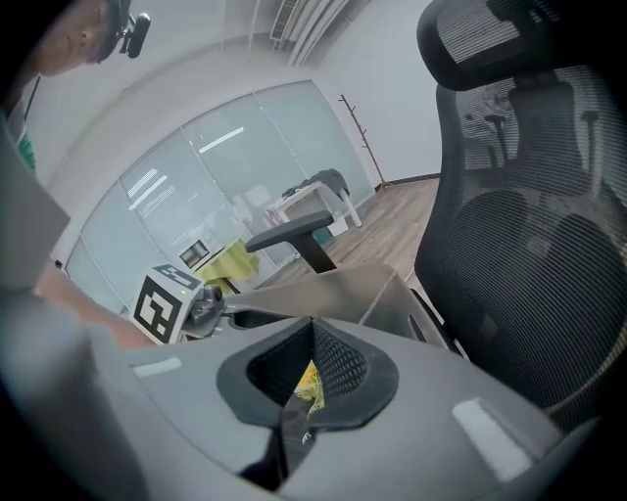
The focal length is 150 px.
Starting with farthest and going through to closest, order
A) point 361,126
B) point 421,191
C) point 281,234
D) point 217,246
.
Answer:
point 361,126 → point 421,191 → point 217,246 → point 281,234

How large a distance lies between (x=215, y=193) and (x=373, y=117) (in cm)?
258.7

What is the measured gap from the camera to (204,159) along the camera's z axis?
1465mm

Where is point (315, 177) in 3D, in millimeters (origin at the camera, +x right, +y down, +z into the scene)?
(29, -716, 1504)

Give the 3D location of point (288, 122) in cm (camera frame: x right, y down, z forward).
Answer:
(-35.9, -177.2, 178.2)

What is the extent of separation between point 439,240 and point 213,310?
0.399 meters

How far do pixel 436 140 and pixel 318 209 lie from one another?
1.933m

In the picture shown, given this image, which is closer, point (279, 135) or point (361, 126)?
point (279, 135)

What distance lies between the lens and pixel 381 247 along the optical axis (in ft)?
4.220

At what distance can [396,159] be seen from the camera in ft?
6.780

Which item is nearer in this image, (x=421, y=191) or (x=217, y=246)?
(x=217, y=246)

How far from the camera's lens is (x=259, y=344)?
0.073 metres

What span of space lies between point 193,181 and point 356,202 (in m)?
2.453

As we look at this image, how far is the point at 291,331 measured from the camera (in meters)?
0.089

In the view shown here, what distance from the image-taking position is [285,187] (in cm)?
195.1

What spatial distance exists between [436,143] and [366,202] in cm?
139.7

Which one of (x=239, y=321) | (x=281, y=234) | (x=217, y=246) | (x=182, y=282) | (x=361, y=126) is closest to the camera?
(x=182, y=282)

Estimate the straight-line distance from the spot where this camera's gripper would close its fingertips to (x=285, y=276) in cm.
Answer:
180.6

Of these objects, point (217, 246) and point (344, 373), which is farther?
point (217, 246)

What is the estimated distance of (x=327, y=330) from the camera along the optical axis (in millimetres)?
90

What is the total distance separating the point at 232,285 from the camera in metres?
1.482

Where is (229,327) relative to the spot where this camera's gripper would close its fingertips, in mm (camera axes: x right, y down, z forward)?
(-88, 41, 35)

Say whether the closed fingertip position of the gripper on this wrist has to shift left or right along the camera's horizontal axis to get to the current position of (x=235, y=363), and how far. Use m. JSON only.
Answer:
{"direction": "left", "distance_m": 0.033}

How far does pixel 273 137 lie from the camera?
1752mm

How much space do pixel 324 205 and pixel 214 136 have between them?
181.5cm

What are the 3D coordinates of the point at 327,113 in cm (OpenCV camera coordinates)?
(24.0, -216.3, 197.7)

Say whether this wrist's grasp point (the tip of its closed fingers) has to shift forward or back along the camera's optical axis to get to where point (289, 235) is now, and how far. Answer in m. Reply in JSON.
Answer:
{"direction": "forward", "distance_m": 0.246}
